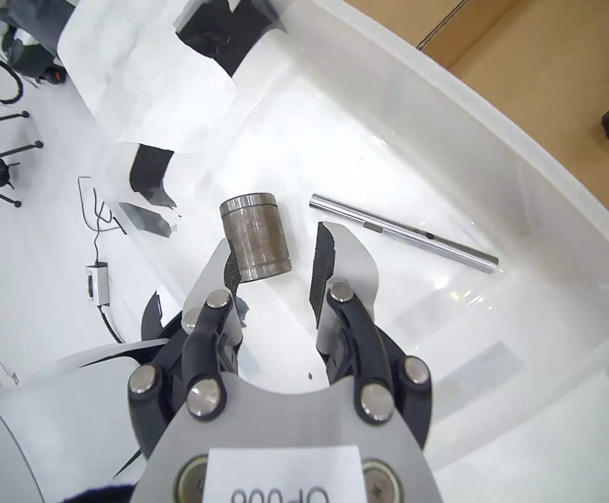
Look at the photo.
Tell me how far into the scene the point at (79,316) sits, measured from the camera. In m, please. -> ~1.505 metres
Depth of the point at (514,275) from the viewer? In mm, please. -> ~167 millimetres
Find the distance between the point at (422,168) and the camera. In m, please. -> ~0.183 metres
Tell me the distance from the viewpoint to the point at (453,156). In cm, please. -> ~16.6 centimetres
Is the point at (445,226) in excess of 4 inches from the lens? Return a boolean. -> true
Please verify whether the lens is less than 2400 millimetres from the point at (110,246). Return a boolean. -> true
